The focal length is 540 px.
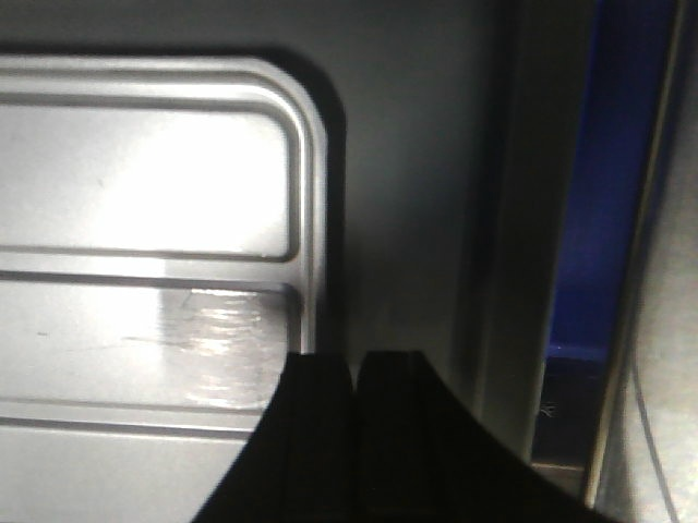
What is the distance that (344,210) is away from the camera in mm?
127

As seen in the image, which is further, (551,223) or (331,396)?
(551,223)

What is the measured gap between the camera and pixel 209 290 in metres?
0.13

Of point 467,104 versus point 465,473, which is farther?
point 467,104

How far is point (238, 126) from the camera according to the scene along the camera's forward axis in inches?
4.64

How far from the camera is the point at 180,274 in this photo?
125 millimetres

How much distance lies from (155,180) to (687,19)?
0.12m

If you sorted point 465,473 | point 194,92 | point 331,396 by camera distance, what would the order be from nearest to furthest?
point 465,473 → point 331,396 → point 194,92

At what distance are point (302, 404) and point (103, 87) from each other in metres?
0.08

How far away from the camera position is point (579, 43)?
111 mm

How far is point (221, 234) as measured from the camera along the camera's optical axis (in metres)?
0.12

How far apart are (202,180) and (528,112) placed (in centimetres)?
7.3

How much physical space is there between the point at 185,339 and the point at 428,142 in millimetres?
73

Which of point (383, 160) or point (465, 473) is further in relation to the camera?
point (383, 160)

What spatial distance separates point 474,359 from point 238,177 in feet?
0.24

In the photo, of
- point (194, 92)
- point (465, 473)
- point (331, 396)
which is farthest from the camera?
point (194, 92)

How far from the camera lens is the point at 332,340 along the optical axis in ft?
0.45

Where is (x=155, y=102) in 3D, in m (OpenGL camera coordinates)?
(-0.042, 0.031, -0.118)

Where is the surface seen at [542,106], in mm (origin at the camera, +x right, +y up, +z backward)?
(42, 30, -117)

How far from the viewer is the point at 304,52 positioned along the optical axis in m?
0.12

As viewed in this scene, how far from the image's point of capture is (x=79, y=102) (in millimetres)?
117

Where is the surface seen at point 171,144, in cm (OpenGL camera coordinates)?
(-3.8, 2.2, -11.8)

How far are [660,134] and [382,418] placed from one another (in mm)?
85
